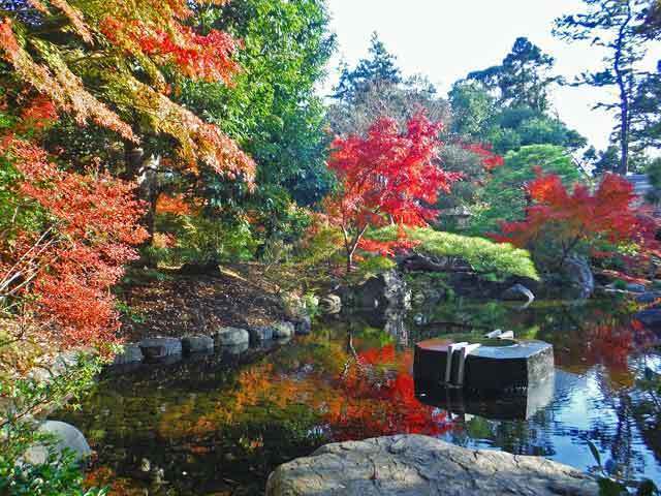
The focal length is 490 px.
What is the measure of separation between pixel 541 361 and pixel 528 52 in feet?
85.8

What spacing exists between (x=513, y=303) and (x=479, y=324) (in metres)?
4.48

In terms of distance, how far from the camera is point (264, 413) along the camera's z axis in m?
5.25

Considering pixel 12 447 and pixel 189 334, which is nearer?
pixel 12 447

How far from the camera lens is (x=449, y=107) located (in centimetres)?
2320

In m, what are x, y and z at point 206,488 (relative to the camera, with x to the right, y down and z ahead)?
(-0.93, 1.79, 3.65)

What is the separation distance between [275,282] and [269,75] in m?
4.76

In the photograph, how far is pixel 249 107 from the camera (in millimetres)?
9562

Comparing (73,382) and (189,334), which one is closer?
(73,382)

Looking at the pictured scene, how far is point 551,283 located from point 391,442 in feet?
51.2

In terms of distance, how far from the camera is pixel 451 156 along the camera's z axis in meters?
20.6

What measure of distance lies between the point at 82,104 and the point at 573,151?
25.6 meters

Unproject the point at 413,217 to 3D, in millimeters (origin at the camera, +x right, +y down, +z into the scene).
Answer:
(2311, -847, 13625)

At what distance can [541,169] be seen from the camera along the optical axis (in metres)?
17.5

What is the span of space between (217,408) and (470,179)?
1797 centimetres

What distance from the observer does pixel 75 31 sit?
588 cm

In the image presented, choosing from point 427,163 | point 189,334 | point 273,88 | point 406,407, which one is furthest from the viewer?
point 427,163

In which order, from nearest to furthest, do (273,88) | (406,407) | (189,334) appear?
1. (406,407)
2. (189,334)
3. (273,88)

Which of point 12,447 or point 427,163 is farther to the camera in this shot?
point 427,163

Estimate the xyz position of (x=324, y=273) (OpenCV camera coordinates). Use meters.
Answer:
(-0.16, 0.72, 13.98)

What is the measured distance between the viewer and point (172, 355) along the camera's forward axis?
7.86 m

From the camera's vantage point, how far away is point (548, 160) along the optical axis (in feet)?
60.6

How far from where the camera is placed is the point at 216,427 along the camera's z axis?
4828 millimetres
